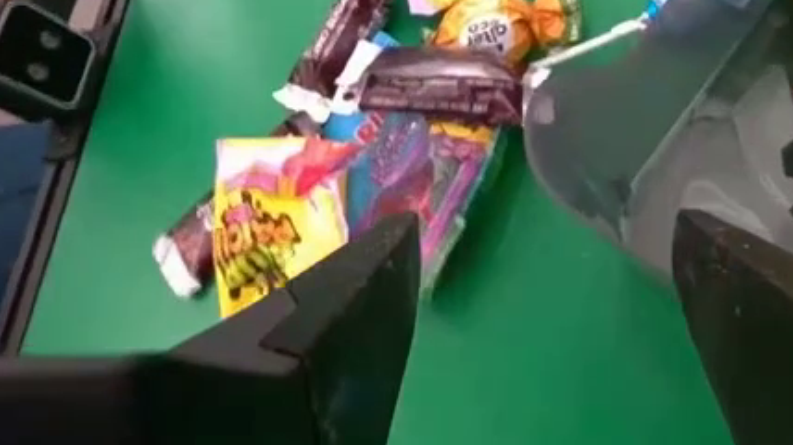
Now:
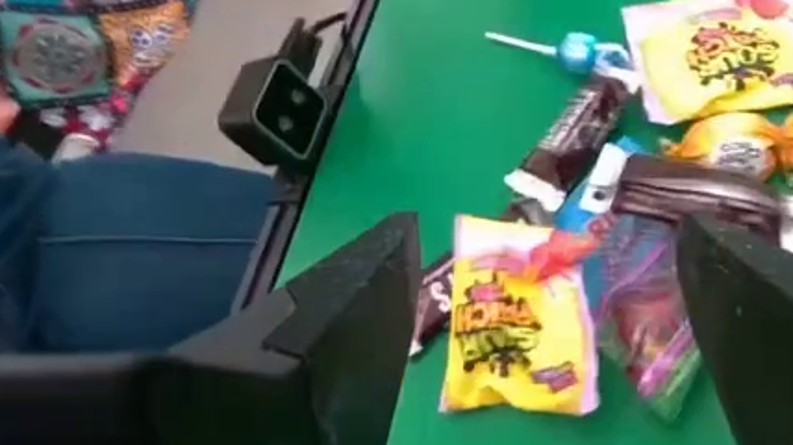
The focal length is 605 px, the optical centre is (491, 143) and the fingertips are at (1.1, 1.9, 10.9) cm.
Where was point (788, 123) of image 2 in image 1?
out of view
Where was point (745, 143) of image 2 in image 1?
[493, 21]
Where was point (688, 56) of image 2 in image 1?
out of view
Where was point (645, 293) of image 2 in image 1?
[409, 188]
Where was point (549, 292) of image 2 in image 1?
[310, 203]
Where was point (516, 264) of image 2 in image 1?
[267, 179]
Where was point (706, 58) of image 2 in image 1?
out of view
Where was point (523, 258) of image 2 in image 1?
[275, 172]
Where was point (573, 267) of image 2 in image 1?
[332, 175]
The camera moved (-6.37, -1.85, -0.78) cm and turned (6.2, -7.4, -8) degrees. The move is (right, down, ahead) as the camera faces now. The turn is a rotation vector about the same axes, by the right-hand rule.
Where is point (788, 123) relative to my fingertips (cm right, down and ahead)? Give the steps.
Same point in image 1: out of view, so can't triangulate
Depth ≈ 23.7 cm
Right of the camera = (x - centre x) × depth / focal length = (788 - 491) × 23.7 / 605 = 11.6 cm
Down from the camera = (y - centre y) × depth / focal length = (123 - 143) × 23.7 / 605 = -0.8 cm
Offset = (right, down, depth) - fingertips = (11.6, -0.8, 23.7) - (1.1, 1.9, 10.9) = (10.5, -2.7, 12.8) cm
Would the fingertips close on that exact spot? no
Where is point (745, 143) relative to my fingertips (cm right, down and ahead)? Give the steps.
Same point in image 1: (493, 21)
Lens distortion: small
With the camera's turn undone = (493, 21) rotated by (-6.2, 7.4, 8) degrees = (583, 94)
Parallax in x = 583 - 745 = -162 px
Pixels from centre = 583 - 491 = 92 px
Depth = (focal length × move right - pixels from centre × move ahead) / parallax = (605 × (-6.37) - 92 × (-0.78)) / (-162) = (-3853.85 - (-71.76)) / (-162) = -3782.09 / (-162) = 23.3 cm
Right of the camera = (x - centre x) × depth / focal length = (745 - 491) × 23.3 / 605 = 9.8 cm
Down from the camera = (y - centre y) × depth / focal length = (143 - 143) × 23.3 / 605 = 0.0 cm
Offset = (right, down, depth) - fingertips = (9.8, 0.0, 23.3) - (1.1, 1.9, 10.9) = (8.7, -1.9, 12.4) cm
Would the fingertips close on that exact spot? no
